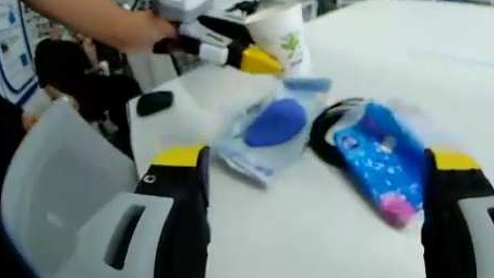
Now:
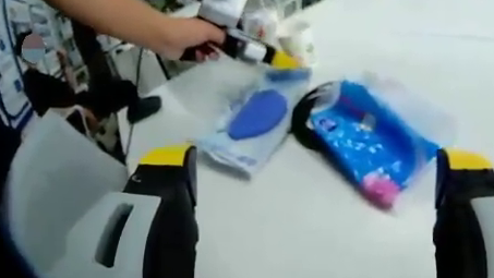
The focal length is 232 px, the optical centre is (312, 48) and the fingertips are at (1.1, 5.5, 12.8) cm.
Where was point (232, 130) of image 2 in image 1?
[249, 136]
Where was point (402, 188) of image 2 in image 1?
[417, 209]
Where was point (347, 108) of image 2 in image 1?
[370, 128]
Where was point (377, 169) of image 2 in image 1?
[395, 190]
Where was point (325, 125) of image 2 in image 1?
[347, 143]
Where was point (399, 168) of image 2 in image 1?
[415, 190]
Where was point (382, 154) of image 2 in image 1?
[400, 175]
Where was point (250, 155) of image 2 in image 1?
[267, 165]
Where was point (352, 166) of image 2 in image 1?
[371, 185]
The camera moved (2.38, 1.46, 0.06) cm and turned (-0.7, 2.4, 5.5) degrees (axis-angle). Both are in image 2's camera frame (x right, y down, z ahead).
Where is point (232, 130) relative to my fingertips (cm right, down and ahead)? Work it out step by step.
Same point in image 1: (249, 136)
Lens distortion: too large to triangulate
Depth by eye ≈ 29.4 cm
Right of the camera ≈ -11.0 cm
Down from the camera ≈ 11.4 cm
From the fingertips = (right, down, depth) − fingertips = (-11.0, 11.4, 29.4) − (1.1, 5.5, 12.8) = (-12.1, 5.9, 16.6) cm
Between the fingers? no
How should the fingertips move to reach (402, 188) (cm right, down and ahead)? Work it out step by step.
Same point in image 1: (417, 209)
Lens distortion: too large to triangulate
Depth by eye ≈ 15.7 cm
Right of the camera ≈ 7.6 cm
Down from the camera ≈ 11.7 cm
From the fingertips = (right, down, depth) − fingertips = (7.6, 11.7, 15.7) − (1.1, 5.5, 12.8) = (6.5, 6.2, 2.9) cm
Between the fingers? no
